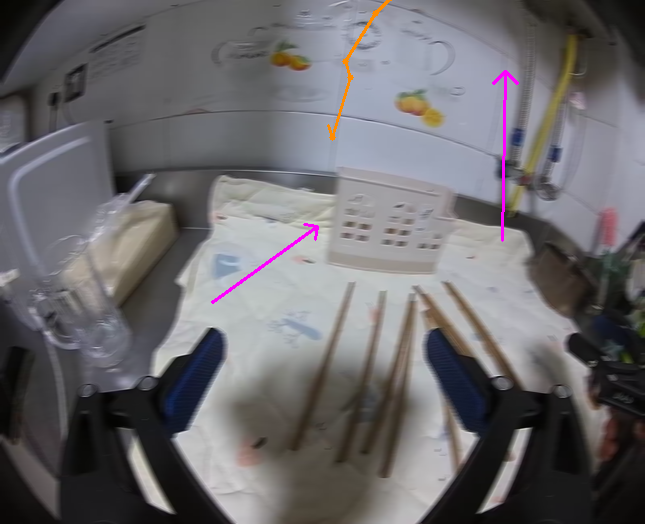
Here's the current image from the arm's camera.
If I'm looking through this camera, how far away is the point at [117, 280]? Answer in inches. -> 9.7 inches
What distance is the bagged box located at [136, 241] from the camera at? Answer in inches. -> 11.8 inches
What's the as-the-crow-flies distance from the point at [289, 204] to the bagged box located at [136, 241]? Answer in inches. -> 10.3 inches
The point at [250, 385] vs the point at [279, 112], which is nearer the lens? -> The point at [250, 385]
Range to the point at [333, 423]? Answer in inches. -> 7.5 inches
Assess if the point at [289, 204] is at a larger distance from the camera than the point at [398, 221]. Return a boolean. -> True
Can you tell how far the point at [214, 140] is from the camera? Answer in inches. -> 15.3 inches
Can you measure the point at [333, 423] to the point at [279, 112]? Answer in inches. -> 17.7 inches
